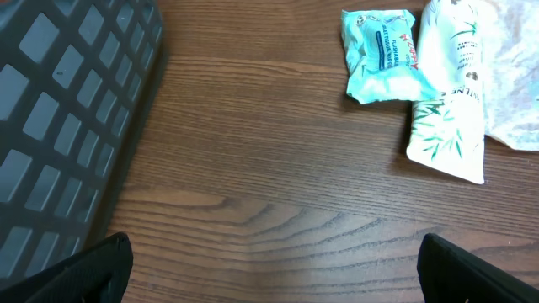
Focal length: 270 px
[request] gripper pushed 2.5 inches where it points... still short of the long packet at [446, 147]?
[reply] Yes
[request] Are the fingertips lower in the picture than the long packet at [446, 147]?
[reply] Yes
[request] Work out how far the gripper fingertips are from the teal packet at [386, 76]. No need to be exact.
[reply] 8 inches
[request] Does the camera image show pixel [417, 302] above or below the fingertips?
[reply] Below
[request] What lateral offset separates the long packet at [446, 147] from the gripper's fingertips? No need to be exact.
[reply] 6 inches right
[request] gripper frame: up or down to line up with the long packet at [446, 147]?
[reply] Down
